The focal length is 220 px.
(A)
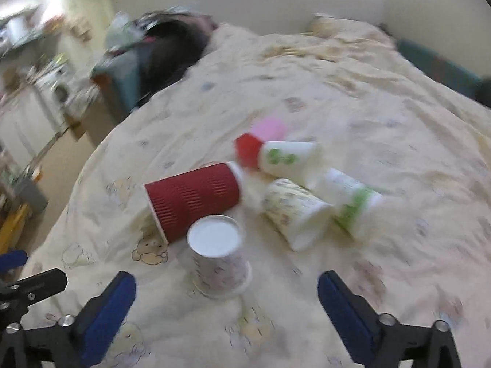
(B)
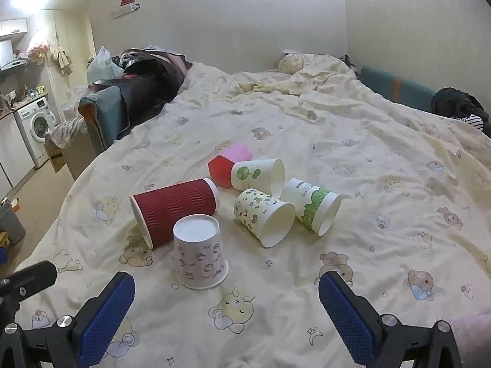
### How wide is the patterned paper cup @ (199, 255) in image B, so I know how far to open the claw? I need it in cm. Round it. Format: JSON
{"result_cm": 6}

